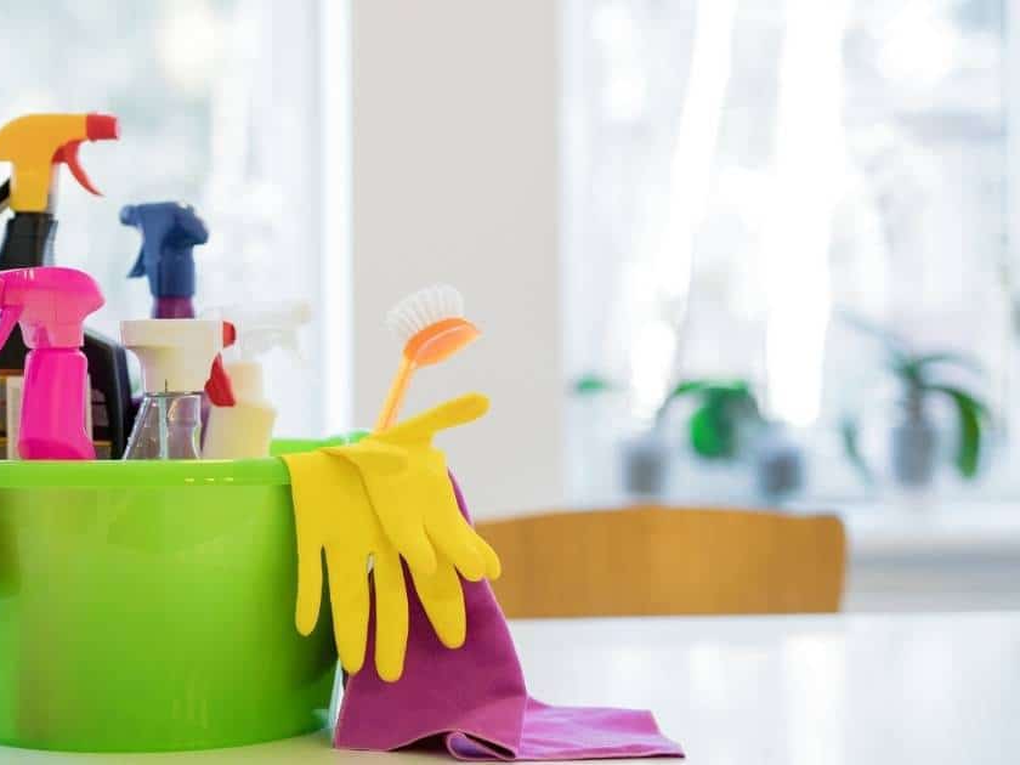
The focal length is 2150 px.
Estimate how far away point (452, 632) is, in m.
1.32
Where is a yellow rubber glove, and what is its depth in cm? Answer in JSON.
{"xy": [349, 559], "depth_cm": 129.6}
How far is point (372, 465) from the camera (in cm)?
130.1
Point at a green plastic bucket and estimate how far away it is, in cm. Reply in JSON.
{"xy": [137, 610], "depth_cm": 126.8}
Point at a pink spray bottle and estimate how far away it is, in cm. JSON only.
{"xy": [46, 352], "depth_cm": 128.8}
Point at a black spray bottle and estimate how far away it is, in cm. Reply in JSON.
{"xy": [38, 250], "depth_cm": 141.7}
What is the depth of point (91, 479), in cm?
125.3
